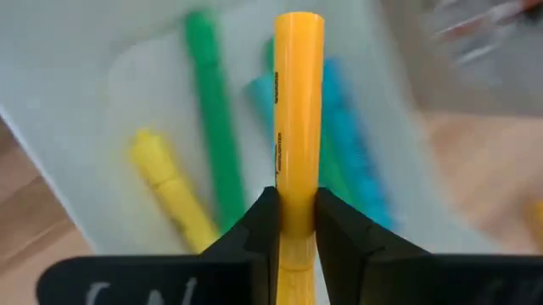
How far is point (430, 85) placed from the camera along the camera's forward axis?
17.1cm

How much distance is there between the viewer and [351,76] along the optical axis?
0.188 metres

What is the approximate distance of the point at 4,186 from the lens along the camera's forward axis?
0.464ft

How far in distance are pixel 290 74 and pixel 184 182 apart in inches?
3.41

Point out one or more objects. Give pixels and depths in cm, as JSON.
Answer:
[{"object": "yellow marker", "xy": [296, 110], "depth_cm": 9.3}]

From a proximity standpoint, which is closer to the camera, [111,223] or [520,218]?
[111,223]

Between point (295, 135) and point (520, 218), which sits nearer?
point (295, 135)

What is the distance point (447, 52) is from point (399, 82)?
4.9 centimetres

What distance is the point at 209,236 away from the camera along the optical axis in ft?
0.488

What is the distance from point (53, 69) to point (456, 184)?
278 mm

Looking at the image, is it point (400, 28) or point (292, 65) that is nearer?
point (292, 65)

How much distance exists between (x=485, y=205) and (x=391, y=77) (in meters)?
0.138

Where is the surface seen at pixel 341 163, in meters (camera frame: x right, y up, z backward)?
(0.041, -0.005, -0.168)

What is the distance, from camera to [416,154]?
0.205 m

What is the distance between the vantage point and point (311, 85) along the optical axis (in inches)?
3.68

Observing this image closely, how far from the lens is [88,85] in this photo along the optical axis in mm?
144

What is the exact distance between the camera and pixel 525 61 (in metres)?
0.226

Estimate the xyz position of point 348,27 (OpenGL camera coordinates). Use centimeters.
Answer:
(5.0, 8.6, -18.5)
